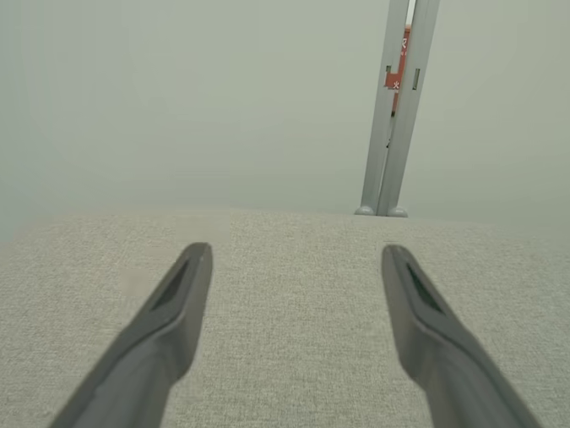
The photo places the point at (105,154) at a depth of 30.0 inches.
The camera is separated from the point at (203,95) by 28.4 inches.
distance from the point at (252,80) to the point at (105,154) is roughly 11.9 inches
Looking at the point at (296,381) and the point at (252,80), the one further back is the point at (252,80).
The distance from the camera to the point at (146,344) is 2.8 inches.
